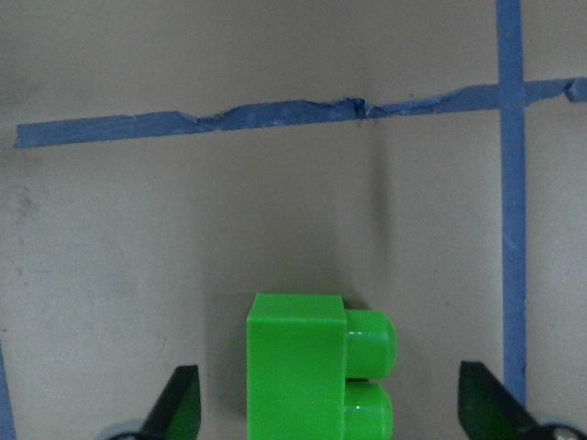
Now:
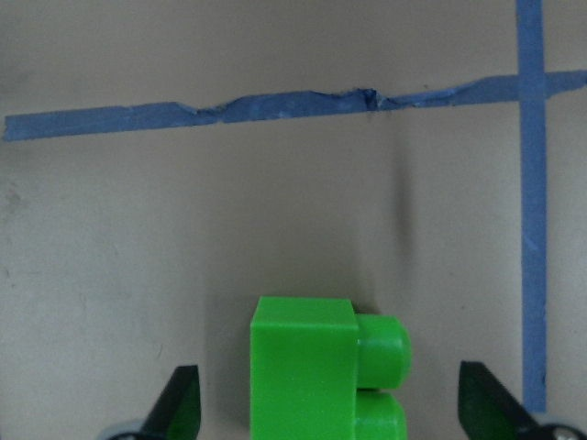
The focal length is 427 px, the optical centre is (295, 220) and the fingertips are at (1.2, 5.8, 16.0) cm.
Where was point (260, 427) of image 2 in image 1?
[256, 418]
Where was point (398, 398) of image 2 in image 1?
[385, 387]
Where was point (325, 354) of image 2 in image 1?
[316, 347]
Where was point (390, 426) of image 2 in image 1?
[377, 414]
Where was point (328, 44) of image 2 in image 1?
[319, 56]
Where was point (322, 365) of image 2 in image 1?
[313, 357]
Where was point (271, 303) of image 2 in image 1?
[266, 300]
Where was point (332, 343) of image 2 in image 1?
[322, 336]
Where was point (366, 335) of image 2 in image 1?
[354, 329]
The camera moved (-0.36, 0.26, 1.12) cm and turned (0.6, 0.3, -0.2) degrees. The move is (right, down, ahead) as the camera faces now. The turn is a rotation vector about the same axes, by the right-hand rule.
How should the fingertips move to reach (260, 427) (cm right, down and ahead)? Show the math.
Match in image 1: (256, 418)
Lens distortion: small
With the camera's turn undone = (256, 418) rotated by (-0.6, -0.3, 0.2) degrees = (253, 423)
Shift in x = 253 - 260 = -7 px, too small to triangulate
Depth ~ 15.1 cm
Right of the camera = (x - centre x) * depth / focal length = (260 - 295) * 15.1 / 427 = -1.2 cm
Down from the camera = (y - centre y) * depth / focal length = (427 - 220) * 15.1 / 427 = 7.3 cm
Offset = (right, down, depth) - fingertips = (-1.2, 7.3, 15.1) - (1.2, 5.8, 16.0) = (-2.4, 1.5, -0.9) cm
Between the fingers? maybe
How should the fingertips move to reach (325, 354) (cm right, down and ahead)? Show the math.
Match in image 1: (316, 347)
Lens distortion: small
With the camera's turn undone = (316, 347) rotated by (-0.6, -0.3, 0.2) degrees = (313, 352)
Shift in x = 313 - 325 = -12 px
Pixels from centre = 313 - 295 = 18 px
Depth = (focal length * move right - pixels from centre * move ahead) / shift = (427 * (-0.36) - 18 * 1.12) / (-12) = (-153.72 - 20.16) / (-12) = -173.88 / (-12) = 14.5 cm
Right of the camera = (x - centre x) * depth / focal length = (325 - 295) * 14.5 / 427 = 1.0 cm
Down from the camera = (y - centre y) * depth / focal length = (354 - 220) * 14.5 / 427 = 4.6 cm
Offset = (right, down, depth) - fingertips = (1.0, 4.6, 14.5) - (1.2, 5.8, 16.0) = (-0.2, -1.2, -1.5) cm
Between the fingers? maybe
